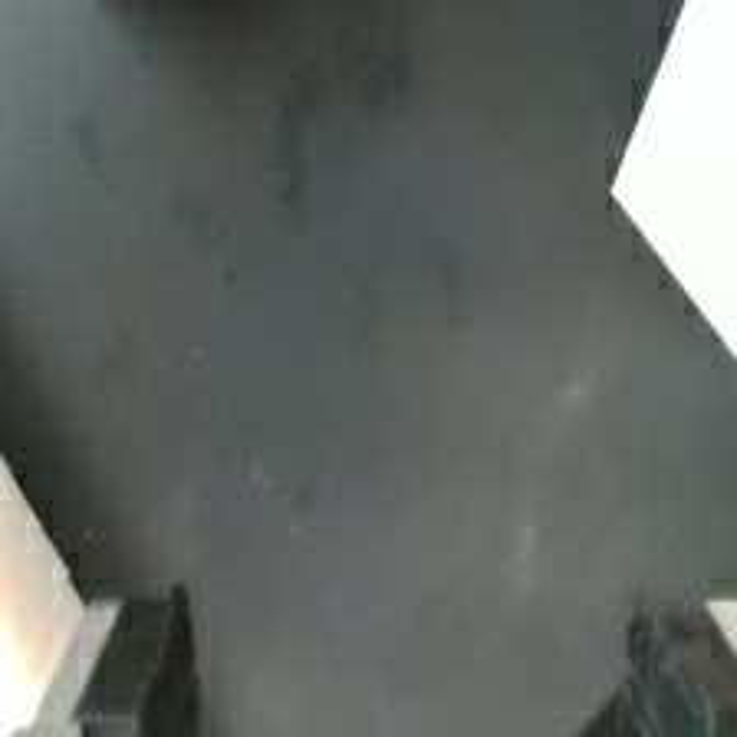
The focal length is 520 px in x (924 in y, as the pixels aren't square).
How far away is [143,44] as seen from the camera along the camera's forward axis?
13.9 cm

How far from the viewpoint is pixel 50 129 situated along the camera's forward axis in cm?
13.9

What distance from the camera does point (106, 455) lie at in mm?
154

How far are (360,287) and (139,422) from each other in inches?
2.71

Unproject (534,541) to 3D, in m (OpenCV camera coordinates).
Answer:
(0.055, 0.034, 0.178)

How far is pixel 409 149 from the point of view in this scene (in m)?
0.153

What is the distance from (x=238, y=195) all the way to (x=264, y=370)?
0.030m

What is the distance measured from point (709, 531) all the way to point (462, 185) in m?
0.118

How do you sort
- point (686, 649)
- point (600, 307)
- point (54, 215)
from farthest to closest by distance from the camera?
point (600, 307)
point (54, 215)
point (686, 649)

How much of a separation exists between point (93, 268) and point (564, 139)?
0.139m

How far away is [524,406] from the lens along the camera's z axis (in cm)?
17.0

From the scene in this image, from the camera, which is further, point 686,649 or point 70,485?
point 70,485

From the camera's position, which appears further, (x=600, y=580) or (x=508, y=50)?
(x=600, y=580)

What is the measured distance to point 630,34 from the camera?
0.515 ft

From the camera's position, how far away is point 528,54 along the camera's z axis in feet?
0.504

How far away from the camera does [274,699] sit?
173 mm

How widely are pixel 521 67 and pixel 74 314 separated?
0.135m

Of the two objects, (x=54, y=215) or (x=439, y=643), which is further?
(x=439, y=643)

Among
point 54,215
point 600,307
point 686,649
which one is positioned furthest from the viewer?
point 600,307

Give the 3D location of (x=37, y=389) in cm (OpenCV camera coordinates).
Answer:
(-9.5, 0.4, 14.8)

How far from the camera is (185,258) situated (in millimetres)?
149

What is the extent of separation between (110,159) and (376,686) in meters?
0.124

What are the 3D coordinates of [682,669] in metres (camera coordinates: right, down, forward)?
(0.044, 0.024, 0.074)
